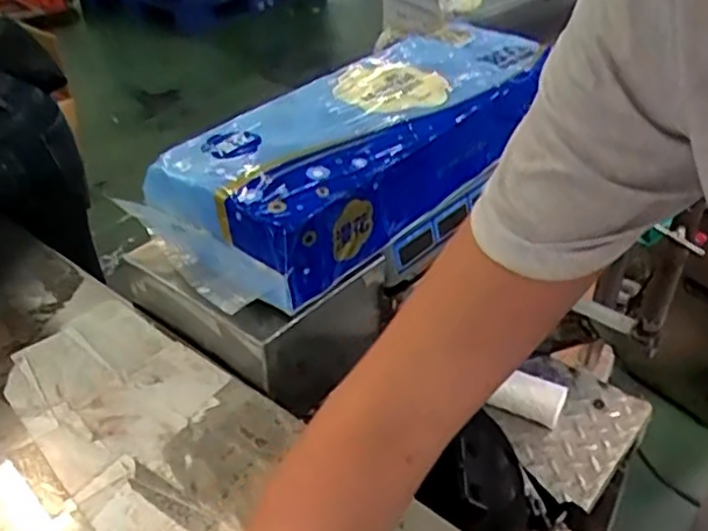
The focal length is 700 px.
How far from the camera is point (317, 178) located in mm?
709

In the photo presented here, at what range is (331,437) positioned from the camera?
0.360m

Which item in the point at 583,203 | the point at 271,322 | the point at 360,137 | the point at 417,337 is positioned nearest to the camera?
the point at 583,203

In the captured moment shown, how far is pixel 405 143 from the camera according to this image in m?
0.769

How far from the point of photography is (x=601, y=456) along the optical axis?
1014 mm

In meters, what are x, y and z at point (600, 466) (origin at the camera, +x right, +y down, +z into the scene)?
(0.355, 0.290, 1.009)

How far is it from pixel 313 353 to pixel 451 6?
0.703 meters

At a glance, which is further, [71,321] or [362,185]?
[71,321]

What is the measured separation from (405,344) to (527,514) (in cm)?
65.3

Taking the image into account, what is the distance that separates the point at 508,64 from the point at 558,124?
0.695 metres

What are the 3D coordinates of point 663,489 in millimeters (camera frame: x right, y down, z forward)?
(631, 458, 1427)

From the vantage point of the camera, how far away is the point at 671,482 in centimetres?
145.7

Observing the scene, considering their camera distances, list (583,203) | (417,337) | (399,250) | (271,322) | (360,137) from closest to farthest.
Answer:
(583,203) → (417,337) → (271,322) → (360,137) → (399,250)

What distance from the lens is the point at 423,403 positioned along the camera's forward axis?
35.6 centimetres

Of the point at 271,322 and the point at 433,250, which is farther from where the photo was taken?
the point at 433,250

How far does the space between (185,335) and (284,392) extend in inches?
5.33

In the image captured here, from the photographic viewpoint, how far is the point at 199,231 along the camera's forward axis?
725mm

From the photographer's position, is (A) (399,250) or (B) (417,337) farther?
(A) (399,250)

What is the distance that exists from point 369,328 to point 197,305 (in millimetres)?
224

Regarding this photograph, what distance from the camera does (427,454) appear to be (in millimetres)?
382

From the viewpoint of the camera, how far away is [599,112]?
28.0cm

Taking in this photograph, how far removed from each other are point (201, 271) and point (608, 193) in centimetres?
44.5

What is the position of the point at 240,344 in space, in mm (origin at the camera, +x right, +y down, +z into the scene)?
(-118, 82, 726)
